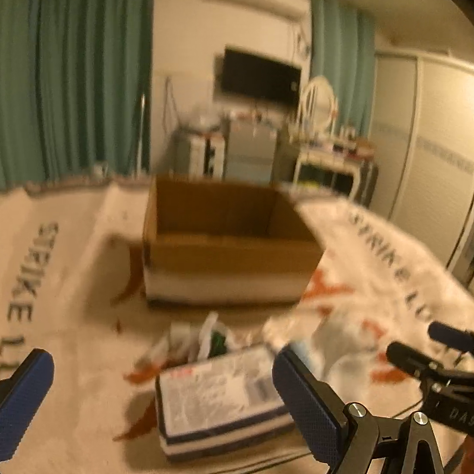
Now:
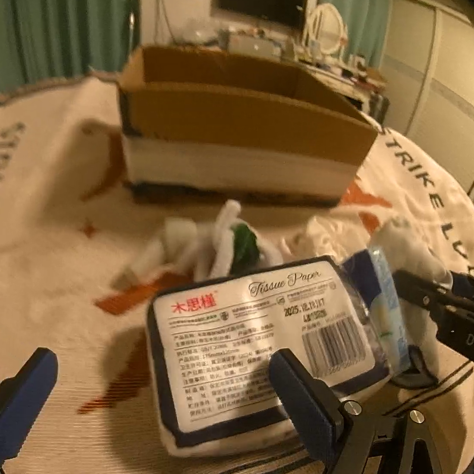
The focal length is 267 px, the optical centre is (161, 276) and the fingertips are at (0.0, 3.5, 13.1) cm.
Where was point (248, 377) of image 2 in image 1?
[217, 414]
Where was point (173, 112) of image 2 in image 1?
[178, 258]
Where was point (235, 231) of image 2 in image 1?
[211, 335]
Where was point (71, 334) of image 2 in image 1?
[107, 395]
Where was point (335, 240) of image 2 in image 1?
[284, 334]
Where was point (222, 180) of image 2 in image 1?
[209, 297]
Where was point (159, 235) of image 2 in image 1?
[166, 335]
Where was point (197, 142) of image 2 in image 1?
[192, 275]
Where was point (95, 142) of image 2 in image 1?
[119, 255]
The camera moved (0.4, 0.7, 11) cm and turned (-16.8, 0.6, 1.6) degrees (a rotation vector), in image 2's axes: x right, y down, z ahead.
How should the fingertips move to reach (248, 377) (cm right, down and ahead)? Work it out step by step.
In image 1: (217, 414)
Lens distortion: too large to triangulate
Depth ≈ 9.6 cm
Right of the camera ≈ 3.4 cm
Down from the camera ≈ 4.0 cm
Offset = (right, down, depth) − fingertips = (3.4, 4.0, 9.6) − (0.0, 3.5, 13.1) = (3.4, 0.5, -3.5) cm
Between the fingers? maybe
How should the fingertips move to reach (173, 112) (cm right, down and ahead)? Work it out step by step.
In image 1: (178, 258)
Lens distortion: too large to triangulate
Depth ≈ 15.2 cm
Right of the camera ≈ 0.8 cm
Down from the camera ≈ -10.9 cm
Offset = (right, down, depth) − fingertips = (0.8, -10.9, 15.2) − (0.0, 3.5, 13.1) = (0.8, -14.4, 2.1) cm
Between the fingers? no
